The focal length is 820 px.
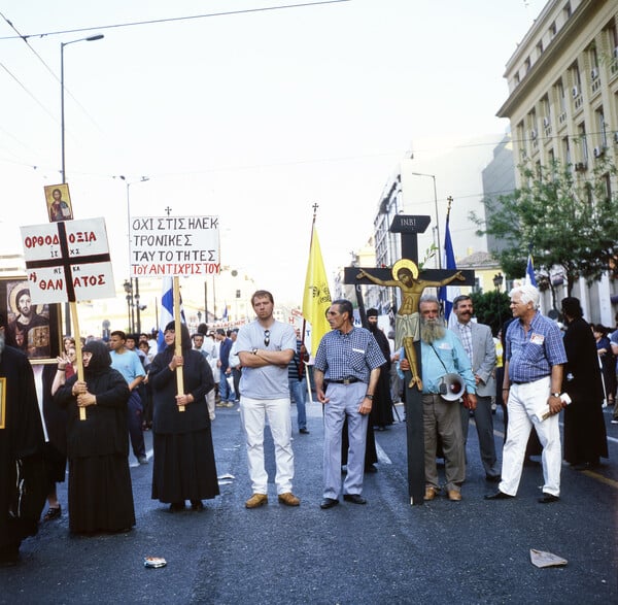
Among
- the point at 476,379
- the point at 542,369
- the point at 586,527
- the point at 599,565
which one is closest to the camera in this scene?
the point at 599,565

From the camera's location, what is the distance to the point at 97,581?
538 cm

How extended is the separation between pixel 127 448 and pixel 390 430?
7698 millimetres

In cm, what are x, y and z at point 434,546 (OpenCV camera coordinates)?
(90, 176, 595)

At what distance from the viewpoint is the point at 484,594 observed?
4.77 m

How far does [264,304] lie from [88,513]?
2.56 m

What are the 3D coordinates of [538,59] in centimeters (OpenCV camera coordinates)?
(1241, -1317, 4462)

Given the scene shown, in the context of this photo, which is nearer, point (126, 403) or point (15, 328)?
point (126, 403)

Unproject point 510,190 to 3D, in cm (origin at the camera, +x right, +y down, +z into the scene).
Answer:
(1516, -845, 6203)

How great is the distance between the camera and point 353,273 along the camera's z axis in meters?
8.02

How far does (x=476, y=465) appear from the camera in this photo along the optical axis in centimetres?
991

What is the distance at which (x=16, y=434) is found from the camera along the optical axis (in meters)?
6.29

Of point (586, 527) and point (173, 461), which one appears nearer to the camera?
point (586, 527)

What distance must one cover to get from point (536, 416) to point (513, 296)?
3.73ft

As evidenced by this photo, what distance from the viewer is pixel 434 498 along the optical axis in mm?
7863

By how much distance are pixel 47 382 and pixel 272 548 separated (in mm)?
3854

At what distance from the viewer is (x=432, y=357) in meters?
8.02

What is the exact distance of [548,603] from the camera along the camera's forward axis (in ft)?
15.0

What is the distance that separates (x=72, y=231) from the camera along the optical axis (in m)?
7.75

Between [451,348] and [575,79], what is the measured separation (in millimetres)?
37165

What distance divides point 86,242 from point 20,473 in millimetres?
2324

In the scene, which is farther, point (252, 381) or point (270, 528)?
point (252, 381)

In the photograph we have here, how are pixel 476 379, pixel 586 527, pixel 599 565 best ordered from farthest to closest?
pixel 476 379 > pixel 586 527 > pixel 599 565
